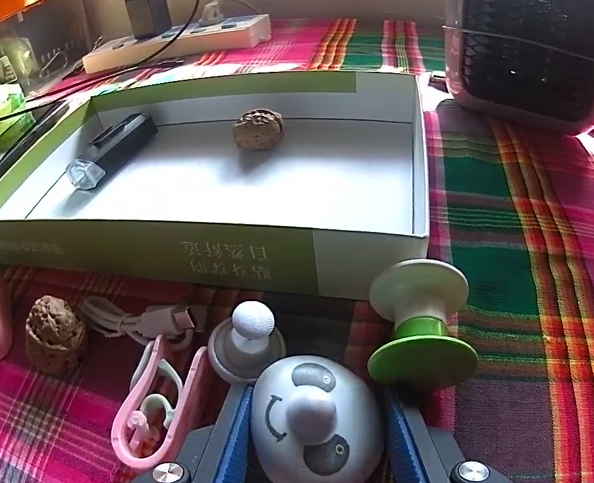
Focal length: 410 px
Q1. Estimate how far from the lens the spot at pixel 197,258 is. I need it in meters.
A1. 0.151 m

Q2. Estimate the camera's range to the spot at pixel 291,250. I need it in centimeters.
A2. 13.7 cm

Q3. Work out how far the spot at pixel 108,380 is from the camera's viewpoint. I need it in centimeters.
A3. 13.7 cm

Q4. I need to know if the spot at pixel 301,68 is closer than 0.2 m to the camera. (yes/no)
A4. no

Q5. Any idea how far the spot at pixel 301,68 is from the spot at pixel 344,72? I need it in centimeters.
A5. 13.3 cm

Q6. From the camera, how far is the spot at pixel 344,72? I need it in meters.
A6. 0.231 m

